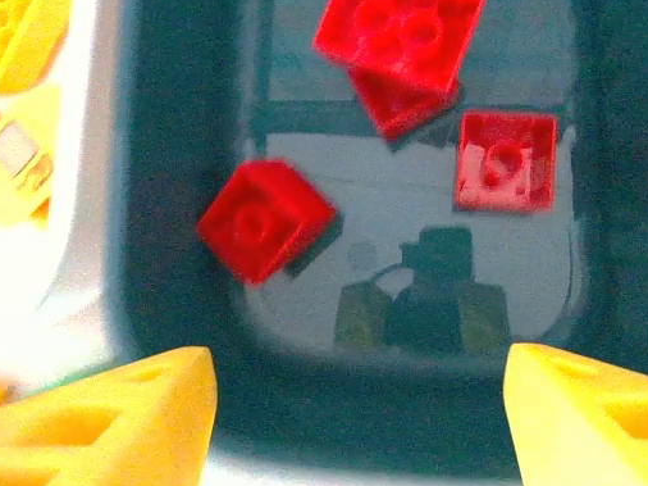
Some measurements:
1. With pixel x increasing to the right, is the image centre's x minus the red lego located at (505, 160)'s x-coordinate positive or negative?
negative
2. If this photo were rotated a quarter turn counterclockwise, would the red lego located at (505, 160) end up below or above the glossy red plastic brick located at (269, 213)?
above
